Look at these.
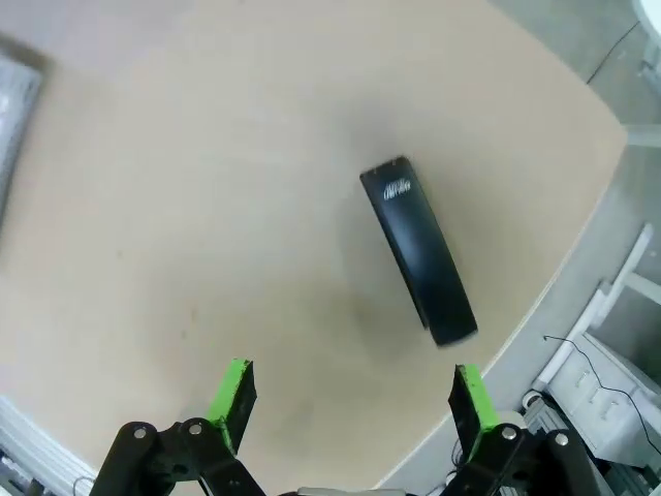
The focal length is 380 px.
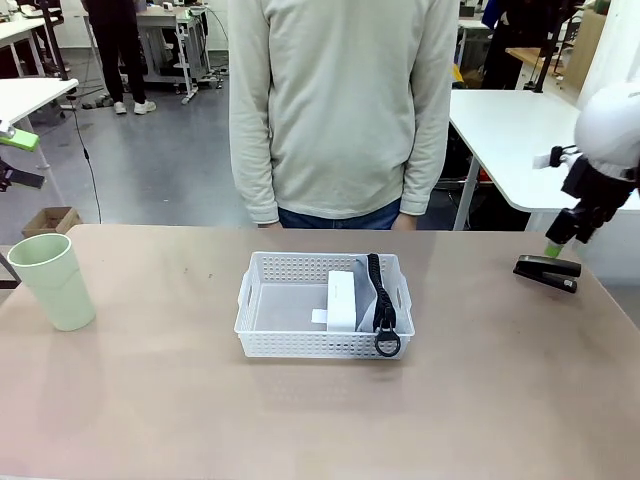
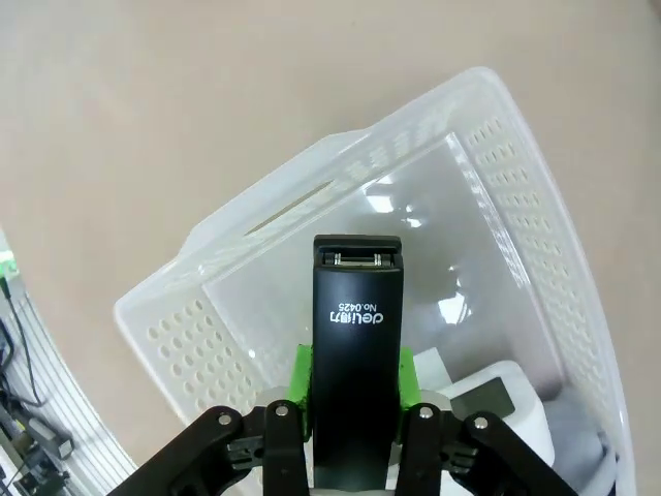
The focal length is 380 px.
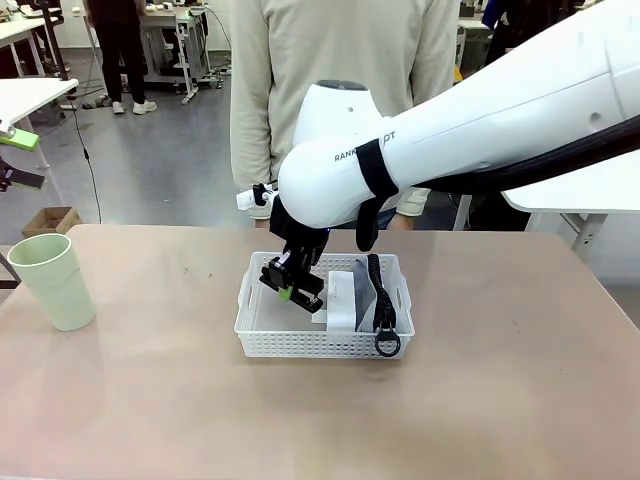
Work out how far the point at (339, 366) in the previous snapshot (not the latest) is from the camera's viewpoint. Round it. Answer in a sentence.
It's about 0.10 meters away.
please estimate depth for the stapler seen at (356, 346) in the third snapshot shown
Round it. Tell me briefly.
Depth: 0.10 meters.
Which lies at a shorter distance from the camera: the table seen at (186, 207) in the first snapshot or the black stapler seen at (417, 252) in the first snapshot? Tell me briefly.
Looks like the black stapler.
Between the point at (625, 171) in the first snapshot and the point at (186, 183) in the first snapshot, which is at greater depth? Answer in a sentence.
The point at (625, 171) in the first snapshot sits farther back.
